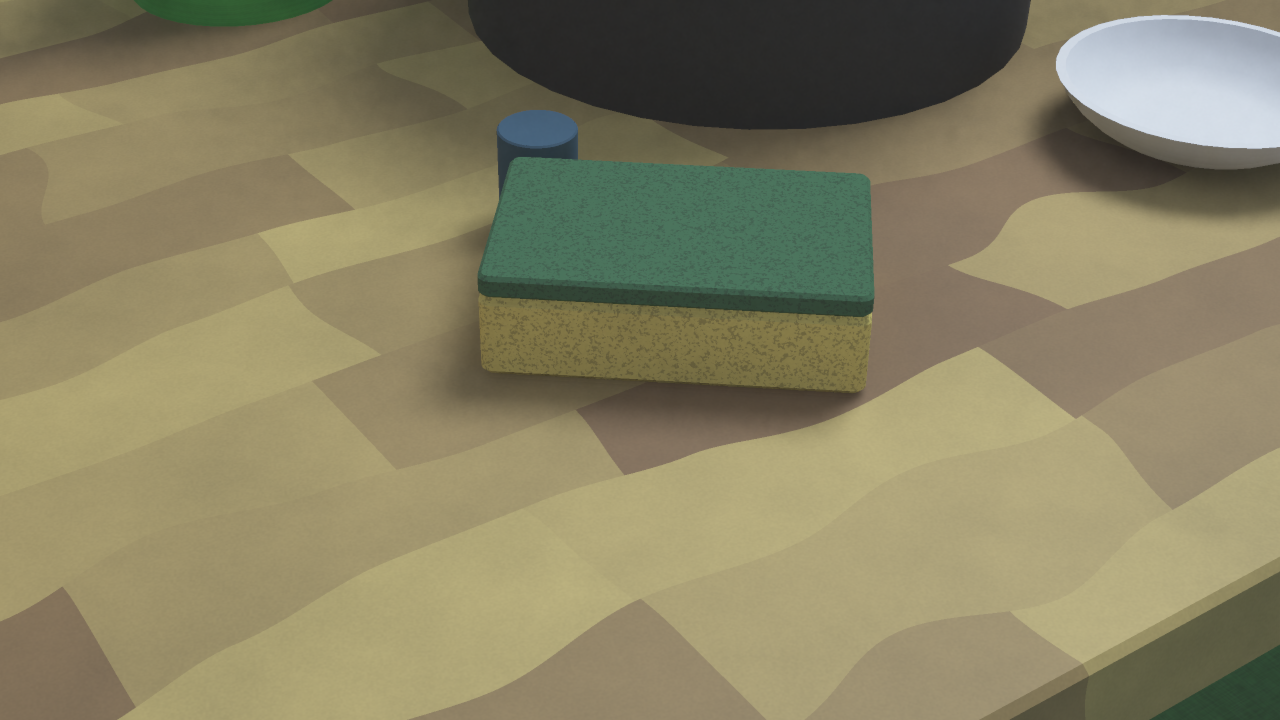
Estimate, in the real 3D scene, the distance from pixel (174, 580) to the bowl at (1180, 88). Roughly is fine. 36 centimeters.
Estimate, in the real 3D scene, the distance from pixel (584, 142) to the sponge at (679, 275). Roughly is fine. 13 centimeters.
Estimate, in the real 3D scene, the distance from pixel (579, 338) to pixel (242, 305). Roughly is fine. 10 centimeters.
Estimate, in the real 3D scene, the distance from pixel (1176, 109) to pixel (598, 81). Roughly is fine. 18 centimeters.
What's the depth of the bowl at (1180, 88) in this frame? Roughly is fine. 59 centimeters.
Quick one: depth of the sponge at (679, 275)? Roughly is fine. 45 centimeters.
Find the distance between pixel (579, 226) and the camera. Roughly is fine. 47 centimeters.
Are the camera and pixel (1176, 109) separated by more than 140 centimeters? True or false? False.
